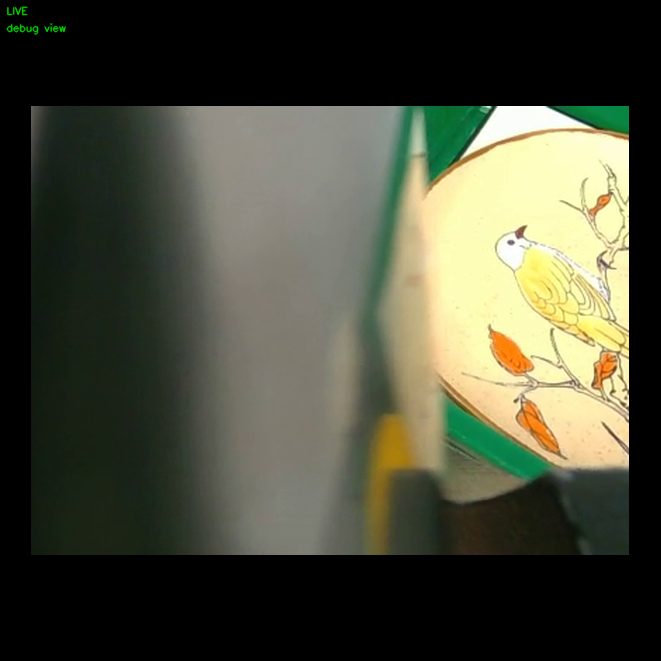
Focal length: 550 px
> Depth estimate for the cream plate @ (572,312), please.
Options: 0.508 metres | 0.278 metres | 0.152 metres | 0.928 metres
0.278 metres
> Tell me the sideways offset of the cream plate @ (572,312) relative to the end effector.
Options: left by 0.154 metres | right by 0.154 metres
right by 0.154 metres
